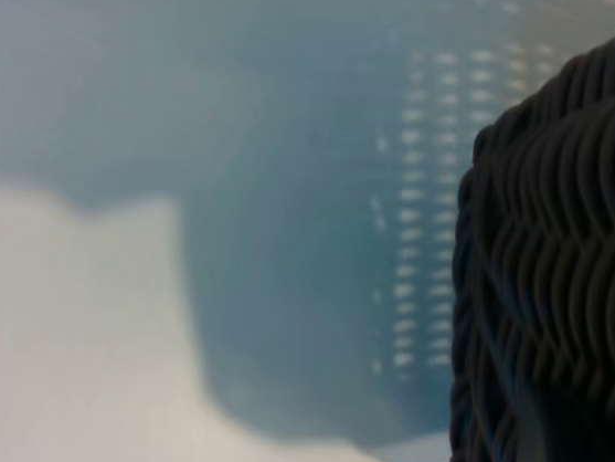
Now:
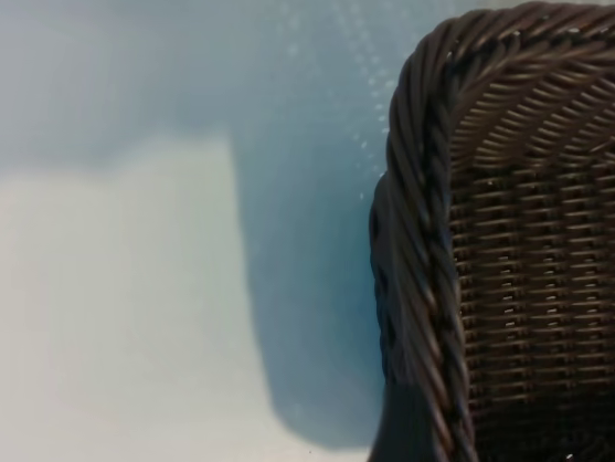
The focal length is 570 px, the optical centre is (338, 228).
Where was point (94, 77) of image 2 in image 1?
out of view
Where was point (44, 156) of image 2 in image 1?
out of view
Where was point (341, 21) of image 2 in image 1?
out of view
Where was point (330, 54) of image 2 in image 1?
out of view
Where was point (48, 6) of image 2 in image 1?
out of view
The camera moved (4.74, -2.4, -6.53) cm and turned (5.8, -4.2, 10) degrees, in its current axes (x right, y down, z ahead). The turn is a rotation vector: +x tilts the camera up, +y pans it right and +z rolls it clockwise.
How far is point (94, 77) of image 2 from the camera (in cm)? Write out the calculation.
In image 1: out of view, so can't triangulate
Estimated depth ≈ 20.2 cm
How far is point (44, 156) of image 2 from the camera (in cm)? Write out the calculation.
In image 1: out of view, so can't triangulate
Estimated depth ≈ 20.1 cm
